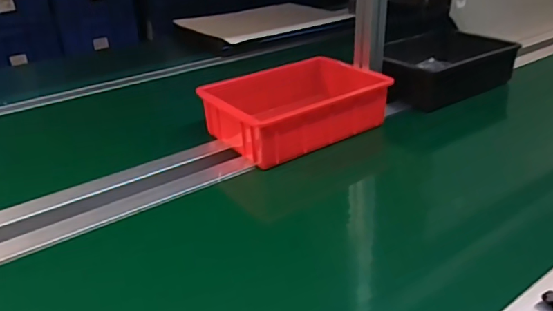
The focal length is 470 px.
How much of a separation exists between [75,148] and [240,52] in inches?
30.06

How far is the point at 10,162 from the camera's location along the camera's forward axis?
155.2 centimetres

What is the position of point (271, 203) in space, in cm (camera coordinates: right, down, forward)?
(-0.9, 7.9, 77.8)

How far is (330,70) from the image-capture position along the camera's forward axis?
93.0cm

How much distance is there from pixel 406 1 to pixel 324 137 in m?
1.27

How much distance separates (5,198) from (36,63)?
3.653 ft

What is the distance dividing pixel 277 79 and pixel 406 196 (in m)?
0.77

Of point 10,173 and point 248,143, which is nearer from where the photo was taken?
point 248,143

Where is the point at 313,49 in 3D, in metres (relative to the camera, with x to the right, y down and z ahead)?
(0.094, -0.269, 1.203)

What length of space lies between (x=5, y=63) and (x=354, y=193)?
195.2 cm

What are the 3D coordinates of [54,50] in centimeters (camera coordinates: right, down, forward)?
(-110.0, -52.0, 235.2)

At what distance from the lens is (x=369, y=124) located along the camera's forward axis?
0.85m

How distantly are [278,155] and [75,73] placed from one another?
2.06 meters

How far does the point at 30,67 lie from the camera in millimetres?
2313

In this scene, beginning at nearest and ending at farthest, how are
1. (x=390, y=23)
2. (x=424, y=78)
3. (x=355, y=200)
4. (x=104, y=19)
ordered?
(x=424, y=78), (x=355, y=200), (x=390, y=23), (x=104, y=19)

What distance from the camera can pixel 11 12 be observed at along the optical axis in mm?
2189

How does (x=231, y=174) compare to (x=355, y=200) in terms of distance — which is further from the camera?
(x=355, y=200)

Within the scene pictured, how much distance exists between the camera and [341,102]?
30.33 inches

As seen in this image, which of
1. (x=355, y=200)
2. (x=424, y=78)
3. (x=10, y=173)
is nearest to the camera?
(x=424, y=78)

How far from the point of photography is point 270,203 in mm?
778

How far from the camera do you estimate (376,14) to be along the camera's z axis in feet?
2.83

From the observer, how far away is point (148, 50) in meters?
2.69

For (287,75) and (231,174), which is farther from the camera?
(287,75)
